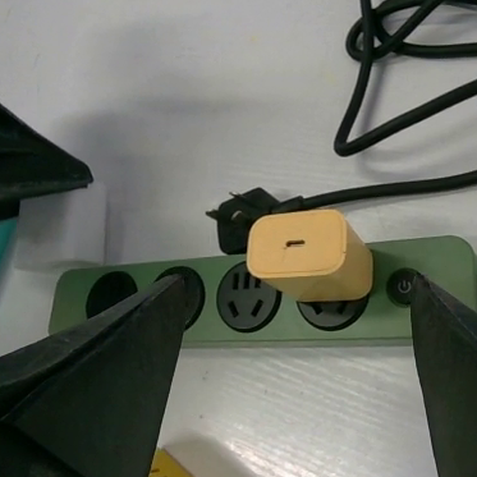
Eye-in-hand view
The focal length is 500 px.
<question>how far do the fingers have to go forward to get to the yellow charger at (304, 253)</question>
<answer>0.038 metres</answer>
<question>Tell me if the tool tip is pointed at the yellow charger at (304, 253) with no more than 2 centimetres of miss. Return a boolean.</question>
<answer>False</answer>
